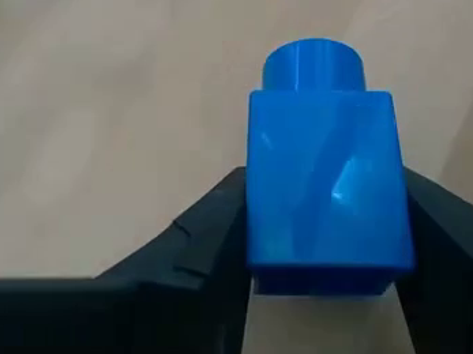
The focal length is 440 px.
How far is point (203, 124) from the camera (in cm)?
13.5
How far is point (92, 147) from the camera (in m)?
0.131
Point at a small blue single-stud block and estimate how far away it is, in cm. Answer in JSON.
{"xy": [323, 173], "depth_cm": 8.6}
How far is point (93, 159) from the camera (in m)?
0.130
